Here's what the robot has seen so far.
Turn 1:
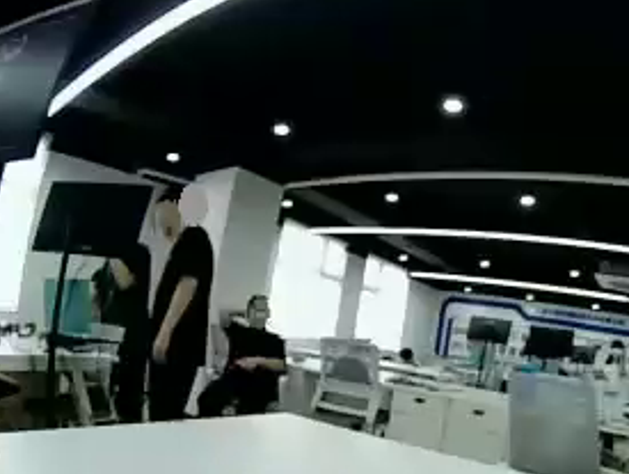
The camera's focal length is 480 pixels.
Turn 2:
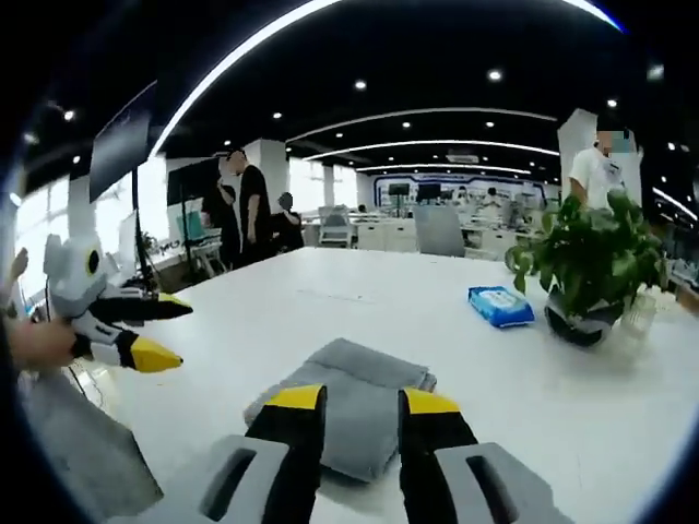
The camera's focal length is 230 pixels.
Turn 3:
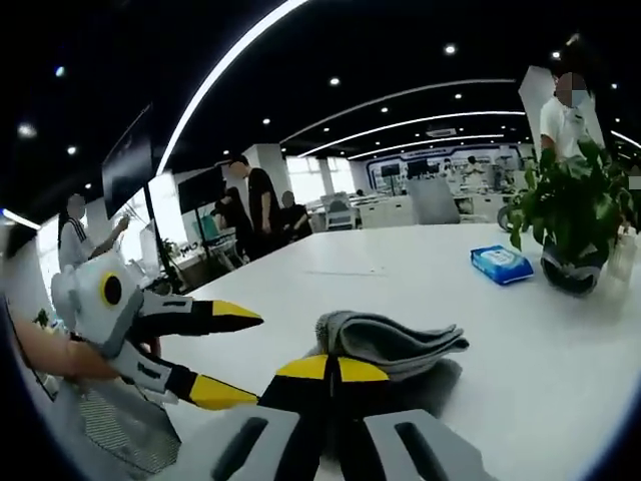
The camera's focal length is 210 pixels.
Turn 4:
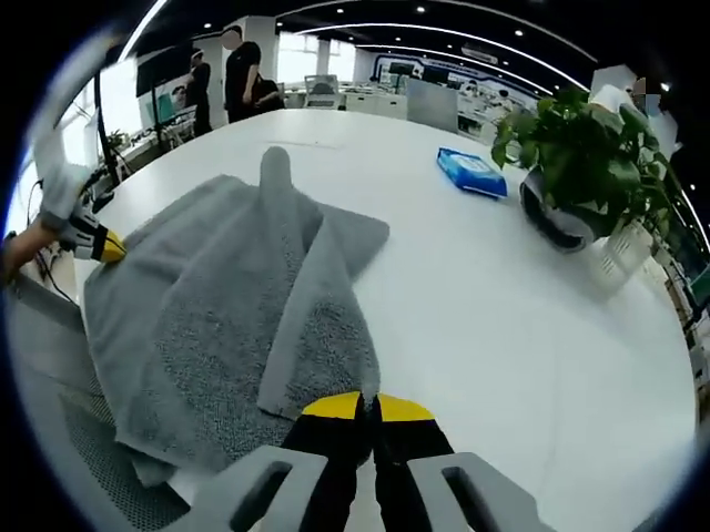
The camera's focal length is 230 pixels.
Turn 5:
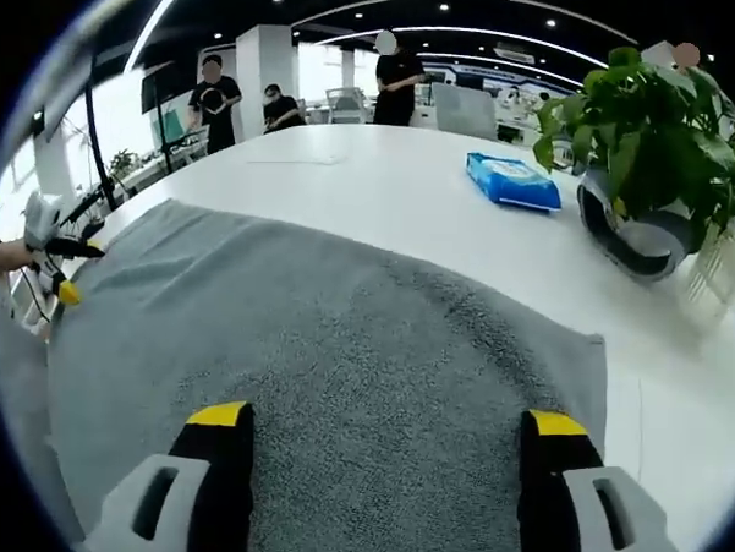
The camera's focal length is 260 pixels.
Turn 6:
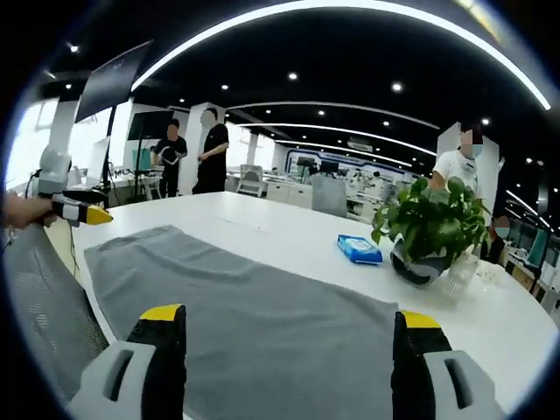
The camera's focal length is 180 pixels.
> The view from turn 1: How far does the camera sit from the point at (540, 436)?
4.7 ft
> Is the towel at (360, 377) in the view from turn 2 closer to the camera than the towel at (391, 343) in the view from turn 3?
no
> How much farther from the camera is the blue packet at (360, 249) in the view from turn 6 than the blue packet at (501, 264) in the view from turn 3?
0.5 ft
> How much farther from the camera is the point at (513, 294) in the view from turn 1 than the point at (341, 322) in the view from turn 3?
16.3 ft
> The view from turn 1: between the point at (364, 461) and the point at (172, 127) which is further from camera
the point at (172, 127)
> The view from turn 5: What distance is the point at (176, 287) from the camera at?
0.6 ft
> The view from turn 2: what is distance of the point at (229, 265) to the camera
7.3 ft
